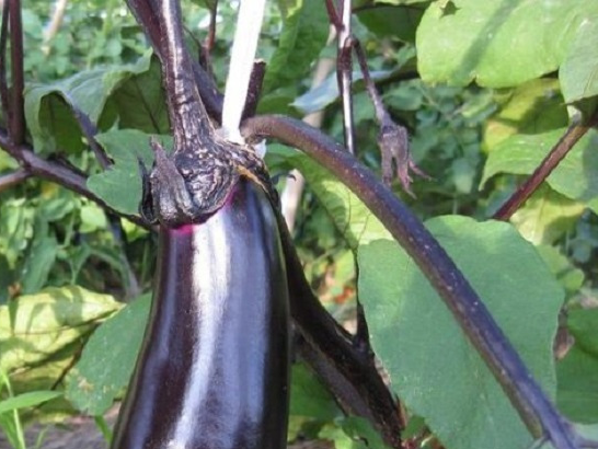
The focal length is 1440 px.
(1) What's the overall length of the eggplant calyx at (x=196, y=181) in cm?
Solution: Lengthwise, the eggplant calyx at (x=196, y=181) comes in at around 4.7 centimeters.
